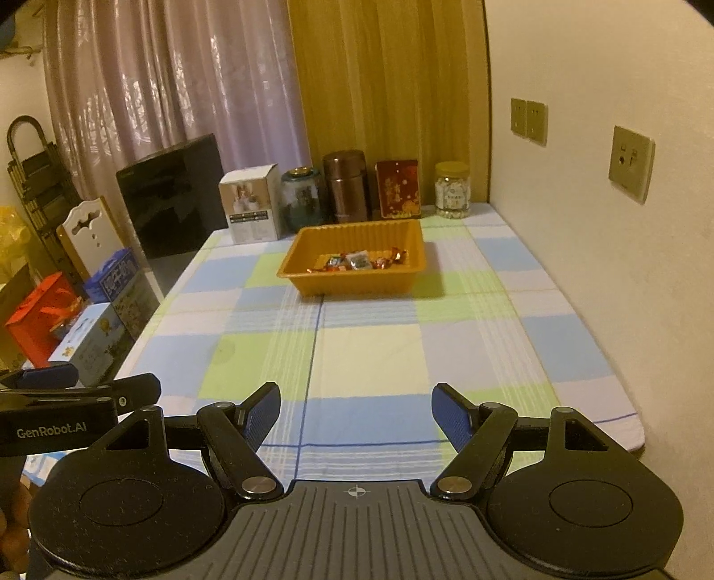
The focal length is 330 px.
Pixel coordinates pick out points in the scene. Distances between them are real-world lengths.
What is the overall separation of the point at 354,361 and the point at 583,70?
1.959 ft

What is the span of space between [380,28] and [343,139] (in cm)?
33.0

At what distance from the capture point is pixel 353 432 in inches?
15.61

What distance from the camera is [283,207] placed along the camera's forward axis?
33.02 inches

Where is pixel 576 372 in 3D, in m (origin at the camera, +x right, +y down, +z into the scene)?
(0.321, 0.094, 0.412)

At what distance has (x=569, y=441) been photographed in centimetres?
7.4

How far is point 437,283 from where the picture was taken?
2.048 feet

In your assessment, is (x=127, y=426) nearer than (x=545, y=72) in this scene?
Yes

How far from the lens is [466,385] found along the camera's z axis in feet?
1.41

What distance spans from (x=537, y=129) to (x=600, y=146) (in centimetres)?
21.4

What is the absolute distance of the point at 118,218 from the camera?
173.5 cm

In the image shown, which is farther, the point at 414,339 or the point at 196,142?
the point at 196,142

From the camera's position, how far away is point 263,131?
1.53 m

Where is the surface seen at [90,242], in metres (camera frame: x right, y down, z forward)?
(-1.272, -0.313, 1.183)

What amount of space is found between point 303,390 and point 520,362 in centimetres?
31.8

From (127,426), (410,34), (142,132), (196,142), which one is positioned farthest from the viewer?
(142,132)

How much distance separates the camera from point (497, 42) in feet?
1.89

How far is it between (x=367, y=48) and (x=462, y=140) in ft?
1.18

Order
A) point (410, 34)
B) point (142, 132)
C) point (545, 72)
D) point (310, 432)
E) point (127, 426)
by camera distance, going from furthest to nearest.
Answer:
1. point (142, 132)
2. point (410, 34)
3. point (545, 72)
4. point (310, 432)
5. point (127, 426)

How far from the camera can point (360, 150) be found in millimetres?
793

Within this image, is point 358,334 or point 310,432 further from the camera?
point 358,334

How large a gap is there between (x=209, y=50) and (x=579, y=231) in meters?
1.80

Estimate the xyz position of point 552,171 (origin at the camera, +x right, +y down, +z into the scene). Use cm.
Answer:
(37.4, -26.5, 52.6)
